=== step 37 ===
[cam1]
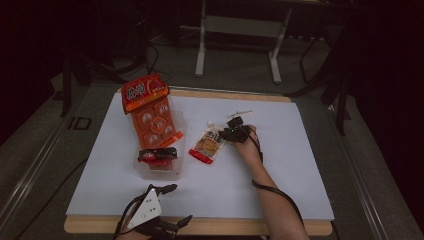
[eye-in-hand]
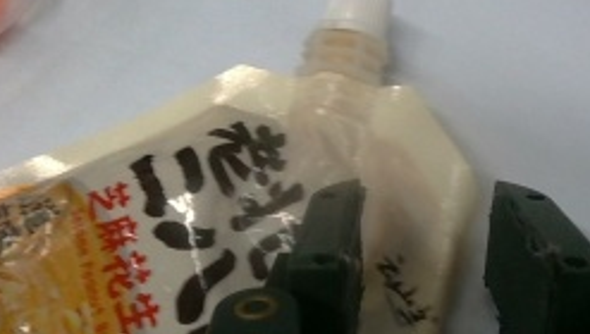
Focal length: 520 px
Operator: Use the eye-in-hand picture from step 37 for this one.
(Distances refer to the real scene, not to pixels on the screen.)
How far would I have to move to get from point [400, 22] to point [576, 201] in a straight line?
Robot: Approximately 71 mm.
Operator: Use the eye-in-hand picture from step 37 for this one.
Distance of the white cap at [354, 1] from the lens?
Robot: Approximately 128 mm.
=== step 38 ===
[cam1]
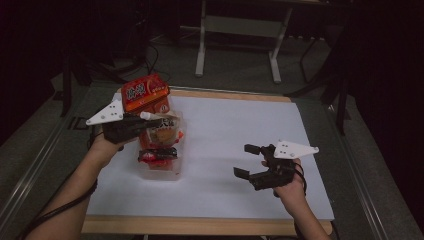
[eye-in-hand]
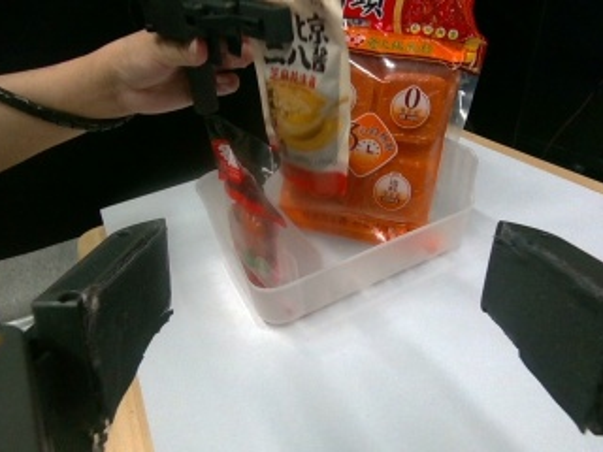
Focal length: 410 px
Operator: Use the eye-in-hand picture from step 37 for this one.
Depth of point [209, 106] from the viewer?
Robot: Approximately 138 mm.
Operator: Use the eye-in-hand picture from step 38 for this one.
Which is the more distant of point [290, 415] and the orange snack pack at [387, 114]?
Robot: The orange snack pack at [387, 114].
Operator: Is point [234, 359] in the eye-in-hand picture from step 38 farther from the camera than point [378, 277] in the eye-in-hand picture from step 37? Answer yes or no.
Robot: Yes.
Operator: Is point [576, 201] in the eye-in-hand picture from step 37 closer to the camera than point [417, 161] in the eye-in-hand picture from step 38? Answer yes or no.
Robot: Yes.
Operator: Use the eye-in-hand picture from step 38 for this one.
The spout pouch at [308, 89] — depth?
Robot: Approximately 284 mm.
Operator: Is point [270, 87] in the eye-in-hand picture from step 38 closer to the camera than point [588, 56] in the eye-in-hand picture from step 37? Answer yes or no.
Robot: No.
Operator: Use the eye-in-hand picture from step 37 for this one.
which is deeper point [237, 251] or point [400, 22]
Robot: Point [400, 22].
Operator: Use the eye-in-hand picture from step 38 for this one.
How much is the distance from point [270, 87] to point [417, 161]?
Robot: Approximately 167 mm.
